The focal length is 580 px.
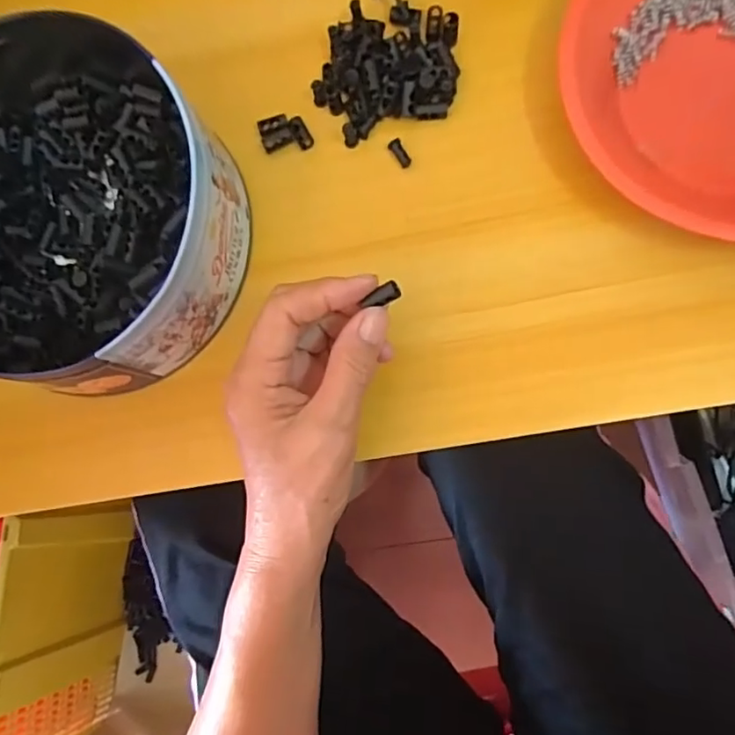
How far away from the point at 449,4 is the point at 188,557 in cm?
37.5

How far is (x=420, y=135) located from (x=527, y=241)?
89mm

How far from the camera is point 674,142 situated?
1.101 feet

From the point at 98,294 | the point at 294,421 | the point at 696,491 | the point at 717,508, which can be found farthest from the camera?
the point at 717,508

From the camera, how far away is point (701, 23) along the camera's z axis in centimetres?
34.0

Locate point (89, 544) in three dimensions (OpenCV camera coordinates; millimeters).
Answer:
(-368, 235, 733)

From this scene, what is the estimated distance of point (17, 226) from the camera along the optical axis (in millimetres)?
348

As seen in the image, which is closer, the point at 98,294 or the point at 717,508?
the point at 98,294

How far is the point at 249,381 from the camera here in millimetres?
257

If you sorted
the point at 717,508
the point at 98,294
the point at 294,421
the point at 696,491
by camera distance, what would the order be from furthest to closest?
the point at 717,508 > the point at 696,491 > the point at 98,294 > the point at 294,421

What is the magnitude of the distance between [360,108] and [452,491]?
0.238m

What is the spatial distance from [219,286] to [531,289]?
0.566 feet

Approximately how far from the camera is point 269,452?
0.855ft

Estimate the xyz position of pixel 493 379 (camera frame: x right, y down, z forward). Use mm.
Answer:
(70, 8, 331)

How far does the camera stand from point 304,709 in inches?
11.57

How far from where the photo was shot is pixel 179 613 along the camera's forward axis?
1.228 ft

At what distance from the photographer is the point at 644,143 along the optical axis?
0.337 m

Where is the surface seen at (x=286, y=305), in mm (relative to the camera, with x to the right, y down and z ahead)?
(-37, -26, 258)

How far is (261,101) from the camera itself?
359mm

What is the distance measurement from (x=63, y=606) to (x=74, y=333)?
544 millimetres

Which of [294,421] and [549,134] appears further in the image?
[549,134]

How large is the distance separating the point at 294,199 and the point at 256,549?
204 millimetres

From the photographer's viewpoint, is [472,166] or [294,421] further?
[472,166]
